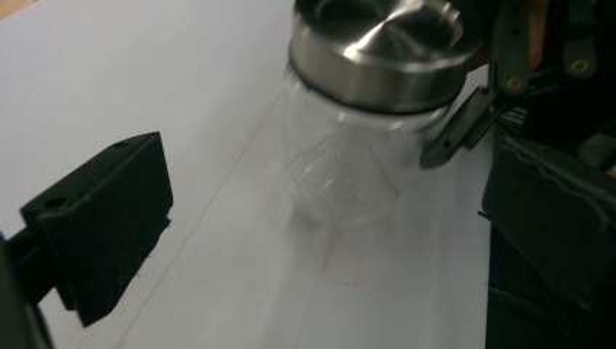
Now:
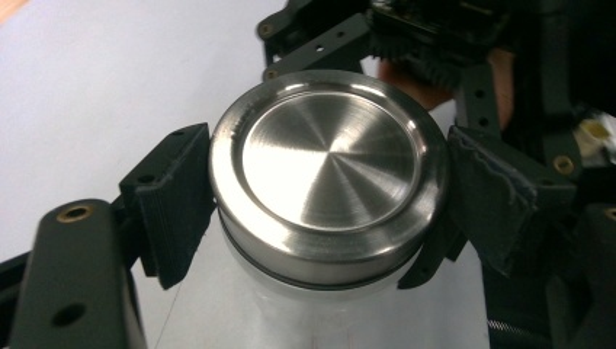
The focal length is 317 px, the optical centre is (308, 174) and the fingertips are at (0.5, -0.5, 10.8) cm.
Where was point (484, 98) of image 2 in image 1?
[518, 34]
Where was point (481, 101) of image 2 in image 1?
[515, 37]
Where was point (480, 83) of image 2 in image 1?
[517, 22]
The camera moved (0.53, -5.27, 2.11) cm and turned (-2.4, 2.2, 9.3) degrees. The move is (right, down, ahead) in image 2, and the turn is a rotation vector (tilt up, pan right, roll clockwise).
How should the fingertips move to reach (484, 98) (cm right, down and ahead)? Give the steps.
In image 1: (518, 34)
Lens distortion: small
Corrected for the turn = (518, 34) rotated by (2.4, -2.2, -9.3) degrees = (479, -10)
Parallax in y = -10 - 98 = -108 px
Pixels from centre = -10 - 174 = -184 px
Depth = (focal length * move down - pixels from centre * move ahead) / parallax = (317 * (-5.27) - (-184) * 2.11) / (-108) = (-1670.59 - (-388.24)) / (-108) = -1282.35 / (-108) = 11.9 cm
Right of the camera = (x - centre x) * depth / focal length = (484 - 308) * 11.9 / 317 = 6.6 cm
Down from the camera = (y - centre y) * depth / focal length = (98 - 174) * 11.9 / 317 = -2.9 cm
Offset = (right, down, depth) - fingertips = (6.6, -2.9, 11.9) - (0.5, -0.5, 10.8) = (6.1, -2.4, 1.1) cm
Is that point where the fingertips would close? no
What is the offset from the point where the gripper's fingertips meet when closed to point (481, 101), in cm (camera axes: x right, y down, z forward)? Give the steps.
In image 1: (515, 37)
Lens distortion: small
Corrected for the turn = (515, 37) rotated by (2.4, -2.2, -9.3) degrees = (477, -7)
Parallax in y = -7 - 101 = -108 px
Pixels from centre = -7 - 174 = -181 px
Depth = (focal length * move down - pixels from centre * move ahead) / parallax = (317 * (-5.27) - (-181) * 2.11) / (-108) = (-1670.59 - (-381.91)) / (-108) = -1288.68 / (-108) = 11.9 cm
Right of the camera = (x - centre x) * depth / focal length = (481 - 308) * 11.9 / 317 = 6.5 cm
Down from the camera = (y - centre y) * depth / focal length = (101 - 174) * 11.9 / 317 = -2.7 cm
Offset = (right, down, depth) - fingertips = (6.5, -2.7, 11.9) - (0.5, -0.5, 10.8) = (6.0, -2.2, 1.1) cm
Is that point where the fingertips would close? no
